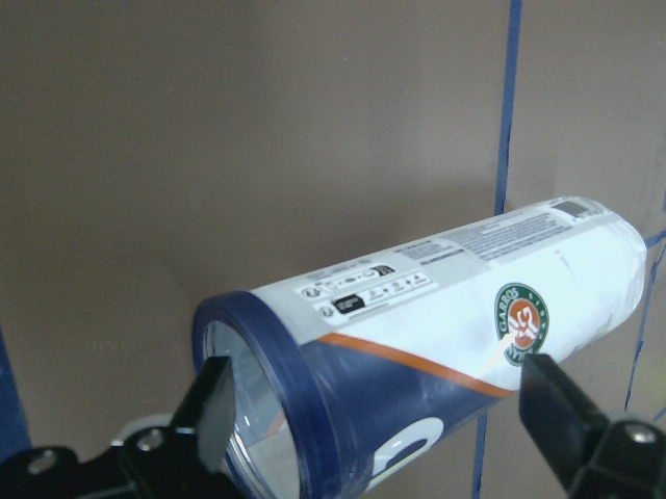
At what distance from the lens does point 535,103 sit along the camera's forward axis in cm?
27.5

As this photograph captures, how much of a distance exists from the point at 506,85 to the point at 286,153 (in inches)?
5.41

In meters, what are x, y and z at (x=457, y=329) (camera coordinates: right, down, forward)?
(0.038, 0.027, 0.158)

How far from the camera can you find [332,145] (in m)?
0.20

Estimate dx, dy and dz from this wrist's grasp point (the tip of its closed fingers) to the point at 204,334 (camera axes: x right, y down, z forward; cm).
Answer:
(-5.8, -0.9, 0.7)

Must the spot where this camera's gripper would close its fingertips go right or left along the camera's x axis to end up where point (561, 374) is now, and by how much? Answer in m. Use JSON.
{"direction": "right", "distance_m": 0.047}

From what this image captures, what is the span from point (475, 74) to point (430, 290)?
13.1 cm

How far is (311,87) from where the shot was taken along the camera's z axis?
18.7 centimetres

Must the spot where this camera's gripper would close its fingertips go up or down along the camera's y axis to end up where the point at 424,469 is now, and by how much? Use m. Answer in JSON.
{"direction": "down", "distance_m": 0.095}

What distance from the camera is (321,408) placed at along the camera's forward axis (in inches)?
5.01

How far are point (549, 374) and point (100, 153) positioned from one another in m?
0.14

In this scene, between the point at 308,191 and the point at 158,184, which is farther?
the point at 308,191

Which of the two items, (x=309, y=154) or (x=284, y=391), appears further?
(x=309, y=154)

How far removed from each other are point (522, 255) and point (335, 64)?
105 mm

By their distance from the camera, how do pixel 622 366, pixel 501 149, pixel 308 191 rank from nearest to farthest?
pixel 308 191 < pixel 501 149 < pixel 622 366

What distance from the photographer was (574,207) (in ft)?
0.77

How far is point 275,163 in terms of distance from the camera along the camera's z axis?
0.605ft

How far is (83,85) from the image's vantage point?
141 mm

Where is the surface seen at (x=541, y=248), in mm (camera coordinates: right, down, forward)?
(82, 1, 200)

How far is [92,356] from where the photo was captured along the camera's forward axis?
6.31 inches

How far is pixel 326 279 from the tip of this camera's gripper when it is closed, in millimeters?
33

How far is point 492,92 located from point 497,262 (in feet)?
0.36

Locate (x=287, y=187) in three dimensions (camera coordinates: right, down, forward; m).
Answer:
(-0.021, -0.023, 0.190)

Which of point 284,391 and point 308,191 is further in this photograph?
point 308,191

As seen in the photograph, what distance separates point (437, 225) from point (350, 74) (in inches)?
3.59

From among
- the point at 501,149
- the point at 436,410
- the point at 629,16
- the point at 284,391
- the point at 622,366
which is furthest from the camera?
the point at 622,366

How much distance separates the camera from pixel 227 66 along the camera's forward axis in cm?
16.5
